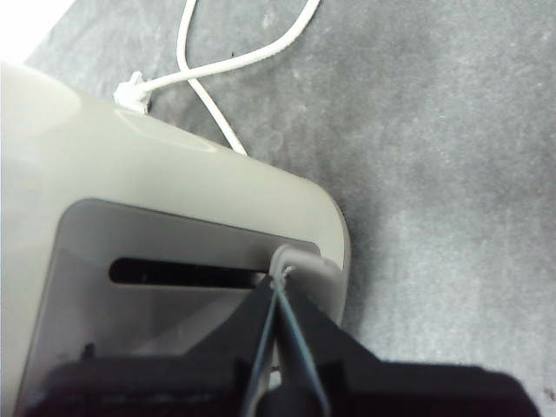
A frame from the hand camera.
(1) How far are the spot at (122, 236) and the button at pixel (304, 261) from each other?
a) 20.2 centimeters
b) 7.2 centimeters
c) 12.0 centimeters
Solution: b
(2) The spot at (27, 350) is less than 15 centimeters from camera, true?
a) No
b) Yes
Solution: b
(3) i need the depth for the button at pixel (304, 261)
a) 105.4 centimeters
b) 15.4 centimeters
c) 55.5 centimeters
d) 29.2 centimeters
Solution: b
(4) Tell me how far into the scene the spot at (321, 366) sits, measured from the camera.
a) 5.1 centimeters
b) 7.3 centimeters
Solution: b
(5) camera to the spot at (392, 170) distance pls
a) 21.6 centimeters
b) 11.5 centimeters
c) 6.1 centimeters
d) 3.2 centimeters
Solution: a
